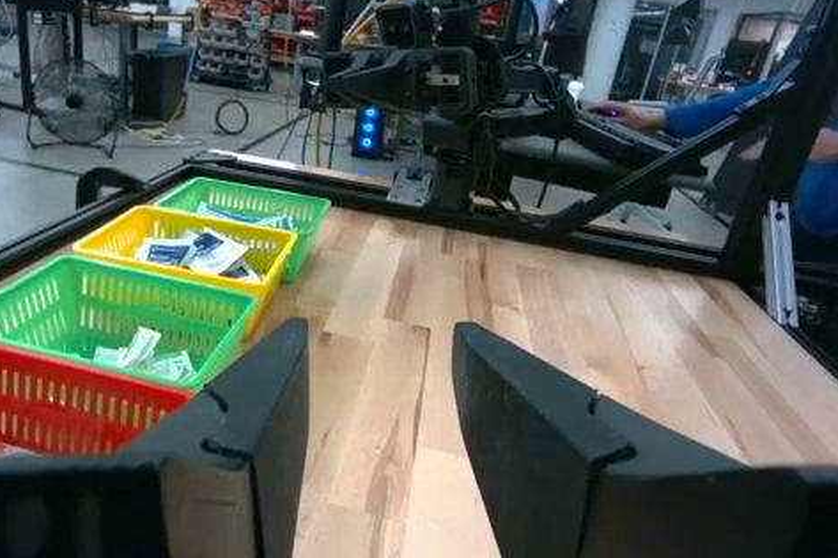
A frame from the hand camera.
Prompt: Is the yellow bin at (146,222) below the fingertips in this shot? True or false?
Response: false

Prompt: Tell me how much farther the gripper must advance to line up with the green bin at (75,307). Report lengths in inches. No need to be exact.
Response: about 10 inches

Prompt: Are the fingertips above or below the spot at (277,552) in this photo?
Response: above

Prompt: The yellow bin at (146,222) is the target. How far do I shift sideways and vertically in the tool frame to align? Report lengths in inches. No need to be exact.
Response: 7 inches to the left and 4 inches down

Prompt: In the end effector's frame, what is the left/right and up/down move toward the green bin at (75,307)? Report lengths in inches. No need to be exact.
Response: 8 inches to the left and 5 inches down

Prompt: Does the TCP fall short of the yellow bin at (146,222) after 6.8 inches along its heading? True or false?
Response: true

